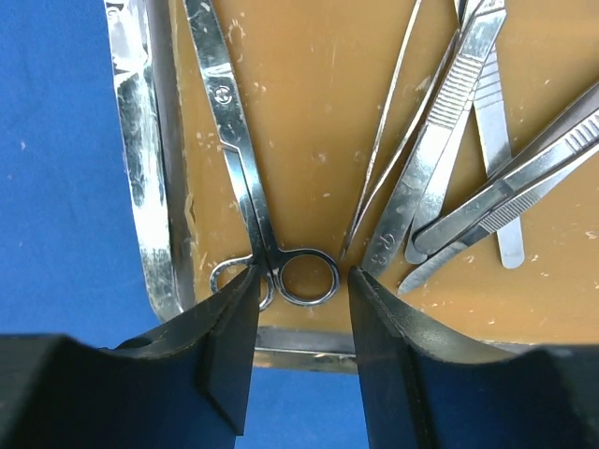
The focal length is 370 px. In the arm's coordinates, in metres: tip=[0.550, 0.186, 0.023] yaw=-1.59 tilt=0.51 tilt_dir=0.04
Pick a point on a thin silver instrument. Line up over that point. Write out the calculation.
Thin silver instrument: pixel (483, 28)
Where the gripper would land: (303, 274)
Gap right in the image: about 0.051 m
Gap up in the image: about 0.087 m
Image right, in the arm's axes = (cos(yaw), sin(yaw)) = (cos(-1.59), sin(-1.59)) = (-0.019, -1.000)
Image up, in the arm's axes = (-sin(yaw), cos(yaw)) = (1.000, -0.019)
Move = gap right * image right + gap up * image up = 0.051 * (-0.019, -1.000) + 0.087 * (1.000, -0.019) = (0.086, -0.053) m
Goal = tip + move = (0.550, 0.186) + (0.086, -0.053) = (0.636, 0.133) m
Length of the move = sqrt(0.086^2 + (-0.053)^2) = 0.101 m
Lined up to begin with (within 0.02 m)? 0.101 >= 0.02, so no
